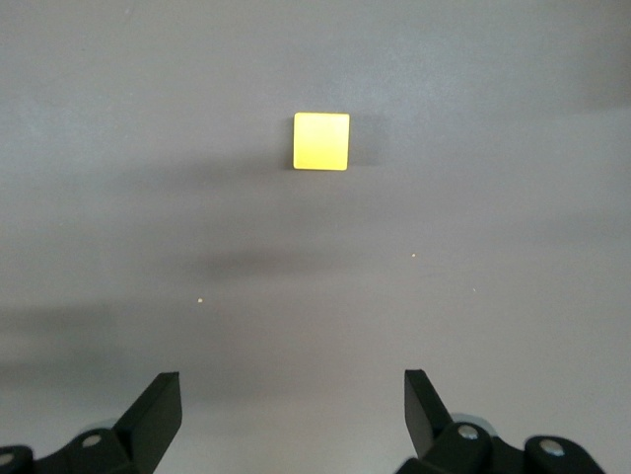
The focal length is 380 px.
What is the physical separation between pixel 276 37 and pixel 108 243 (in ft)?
0.933

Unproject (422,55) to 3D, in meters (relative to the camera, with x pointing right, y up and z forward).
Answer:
(0.101, 0.176, 0.366)

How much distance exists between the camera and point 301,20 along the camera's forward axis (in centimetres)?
36.1

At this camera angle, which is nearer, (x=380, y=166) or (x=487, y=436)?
(x=487, y=436)

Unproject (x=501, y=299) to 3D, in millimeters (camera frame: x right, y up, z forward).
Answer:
(208, -69, 431)

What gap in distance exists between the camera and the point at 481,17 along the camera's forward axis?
0.356 metres

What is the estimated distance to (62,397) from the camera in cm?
48.0

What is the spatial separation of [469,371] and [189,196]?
1.259 feet

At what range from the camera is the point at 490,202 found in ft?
1.320

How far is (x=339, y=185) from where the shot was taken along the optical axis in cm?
40.2

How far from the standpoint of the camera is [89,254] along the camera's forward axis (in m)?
0.428

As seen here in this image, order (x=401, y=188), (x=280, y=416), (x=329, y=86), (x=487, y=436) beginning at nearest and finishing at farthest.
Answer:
(x=487, y=436), (x=329, y=86), (x=401, y=188), (x=280, y=416)

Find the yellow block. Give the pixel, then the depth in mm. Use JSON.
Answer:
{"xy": [321, 142], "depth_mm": 345}

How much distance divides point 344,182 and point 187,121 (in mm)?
172

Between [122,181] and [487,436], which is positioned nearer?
[487,436]

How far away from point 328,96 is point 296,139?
0.228 ft

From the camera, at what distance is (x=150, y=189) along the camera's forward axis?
40.7cm

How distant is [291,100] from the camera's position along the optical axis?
38.1 cm
